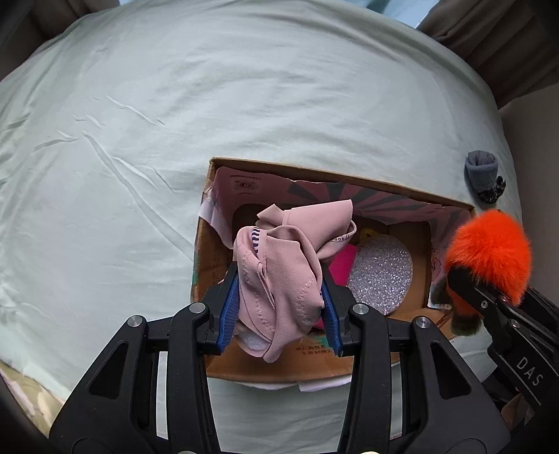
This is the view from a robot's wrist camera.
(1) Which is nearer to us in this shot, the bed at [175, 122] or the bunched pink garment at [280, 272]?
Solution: The bunched pink garment
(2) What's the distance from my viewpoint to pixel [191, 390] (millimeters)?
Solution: 39 millimeters
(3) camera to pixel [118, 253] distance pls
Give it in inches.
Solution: 8.0 inches
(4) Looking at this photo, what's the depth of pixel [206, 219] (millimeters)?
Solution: 143 millimeters
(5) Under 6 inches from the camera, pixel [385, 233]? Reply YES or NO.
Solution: NO
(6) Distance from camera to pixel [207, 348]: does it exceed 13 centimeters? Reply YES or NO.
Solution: NO
